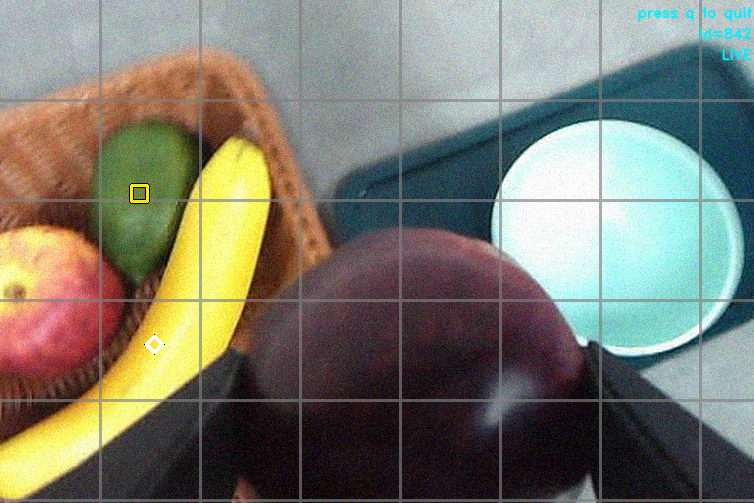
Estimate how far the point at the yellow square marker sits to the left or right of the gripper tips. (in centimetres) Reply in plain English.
13.7 cm left or so.
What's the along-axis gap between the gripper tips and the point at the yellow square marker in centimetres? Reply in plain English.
Approximately 24.5 cm.
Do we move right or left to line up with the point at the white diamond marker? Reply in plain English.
Confirmed: left.
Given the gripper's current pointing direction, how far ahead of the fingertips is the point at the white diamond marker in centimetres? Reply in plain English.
The point at the white diamond marker is 20.6 cm ahead.
